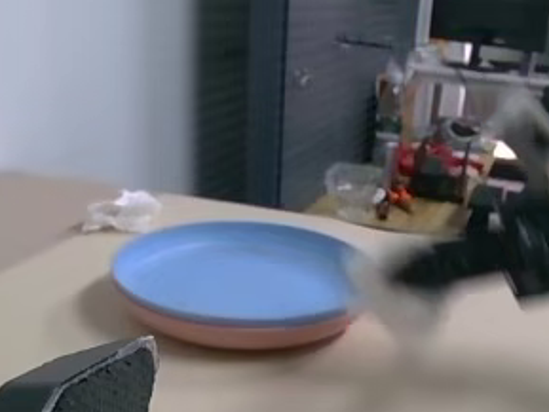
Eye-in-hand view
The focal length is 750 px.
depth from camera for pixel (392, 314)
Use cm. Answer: About 44.3 cm.
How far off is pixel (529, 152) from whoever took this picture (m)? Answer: About 0.413 m.
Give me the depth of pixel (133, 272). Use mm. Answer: About 560 mm.
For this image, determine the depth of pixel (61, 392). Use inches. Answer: About 3.0 in.
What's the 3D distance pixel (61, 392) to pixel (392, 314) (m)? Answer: About 0.381 m.
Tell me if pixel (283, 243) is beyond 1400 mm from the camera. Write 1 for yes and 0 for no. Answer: 0
